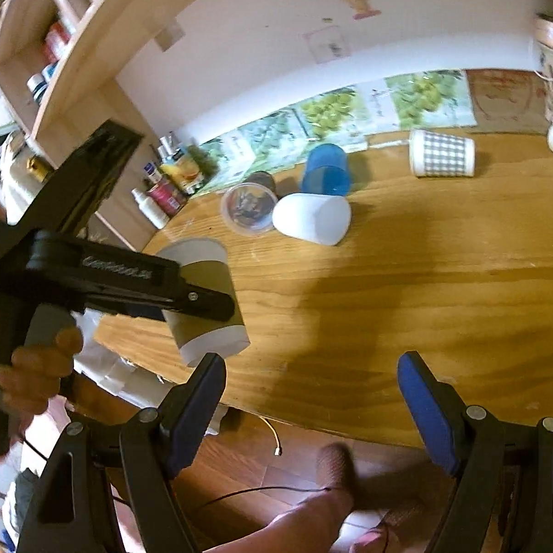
Horizontally in the camera view, the space between the brown-sleeved paper cup seen at 203,258 and the frosted white cup seen at 309,217 lies on which side of the frosted white cup seen at 309,217, right or left?
a) left
b) right

a

If the only one of the frosted white cup seen at 309,217 and the brown-sleeved paper cup seen at 203,258 left unmoved is the one nearest the lens, is the frosted white cup seen at 309,217 left unmoved?
a) no
b) yes

a

To move the brown-sleeved paper cup seen at 203,258 onto the spot of the blue cup seen at 327,176 by the shortest path, which way does it go in the image, right or left?
a) right
b) left

a

If a depth map placed the blue cup seen at 327,176 at the distance where the brown-sleeved paper cup seen at 203,258 really is, would the mapped distance for the blue cup seen at 327,176 be too high or too low?
a) too high
b) too low

b

